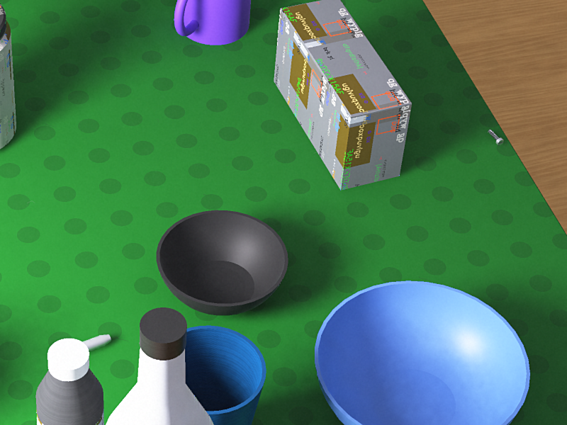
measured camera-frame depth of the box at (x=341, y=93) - 1.51 m
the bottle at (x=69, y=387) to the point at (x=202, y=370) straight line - 0.15 m
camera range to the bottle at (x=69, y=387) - 1.19 m
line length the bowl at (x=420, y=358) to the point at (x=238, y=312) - 0.16 m
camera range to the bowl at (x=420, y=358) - 1.40 m
